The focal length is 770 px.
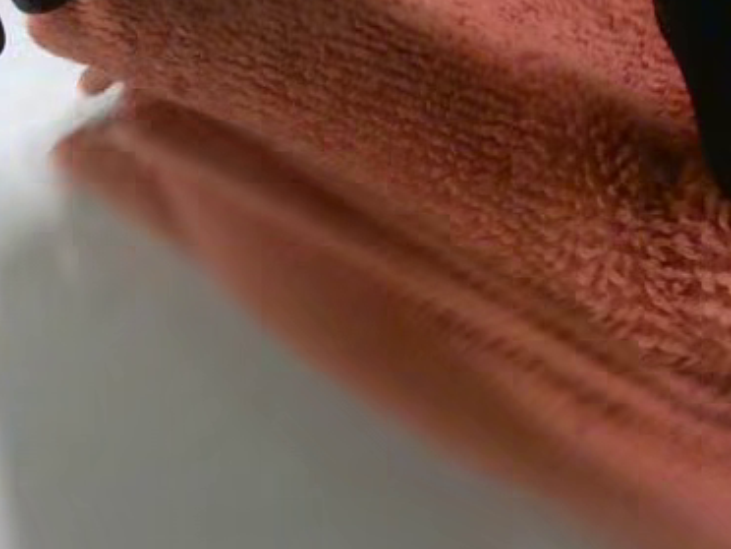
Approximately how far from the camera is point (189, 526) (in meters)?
0.213

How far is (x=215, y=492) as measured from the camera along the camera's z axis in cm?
21.9

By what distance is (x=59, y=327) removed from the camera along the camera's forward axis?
262 millimetres

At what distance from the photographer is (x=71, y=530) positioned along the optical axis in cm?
21.4

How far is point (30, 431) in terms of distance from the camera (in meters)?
0.235

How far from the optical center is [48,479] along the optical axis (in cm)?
22.5

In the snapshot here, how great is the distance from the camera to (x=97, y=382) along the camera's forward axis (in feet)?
0.804

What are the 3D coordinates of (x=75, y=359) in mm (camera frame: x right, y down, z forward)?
(-98, 29, 252)

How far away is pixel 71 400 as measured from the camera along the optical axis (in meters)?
0.241

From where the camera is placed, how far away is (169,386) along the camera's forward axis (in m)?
0.243
